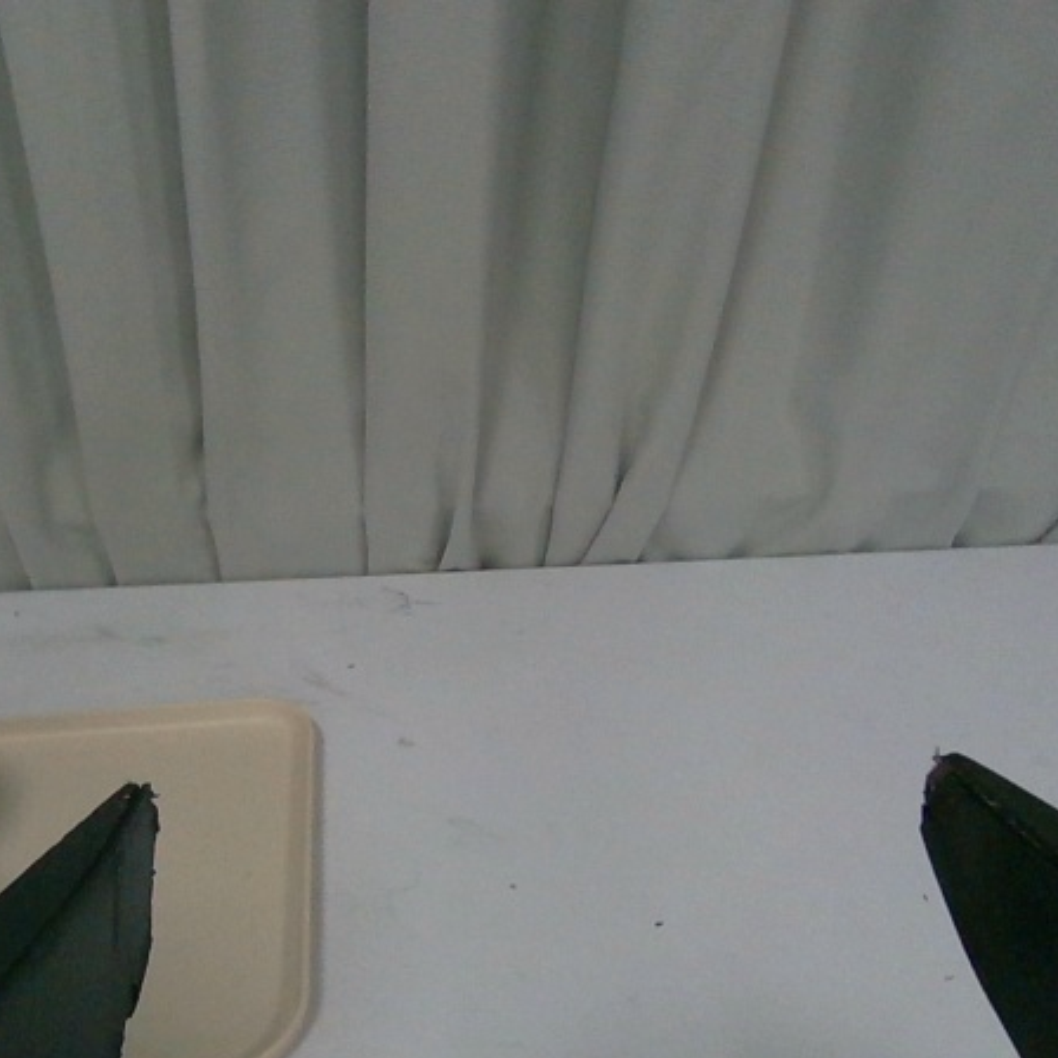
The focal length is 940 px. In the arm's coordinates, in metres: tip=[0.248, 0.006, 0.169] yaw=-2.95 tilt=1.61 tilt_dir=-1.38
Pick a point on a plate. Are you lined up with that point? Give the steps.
Plate: pixel (220, 874)
Where the gripper would land, going straight down: below the image
Gap right in the image ≈ -0.109 m
Gap up in the image ≈ 0.235 m
Image right, in the arm's axes = (cos(yaw), sin(yaw)) = (cos(-2.95), sin(-2.95)) = (-0.982, -0.190)
Image up, in the arm's axes = (-sin(yaw), cos(yaw)) = (0.190, -0.982)
Move = gap right × image right + gap up × image up = -0.109 × (-0.982, -0.190) + 0.235 × (0.190, -0.982) = (0.152, -0.210) m
New position = tip + move = (0.248, 0.006) + (0.152, -0.210) = (0.400, -0.204) m
Length of the move = √(0.152² + (-0.210)²) = 0.259 m
Lined up (within 0.02 m)? 0.259 ≥ 0.02, so no
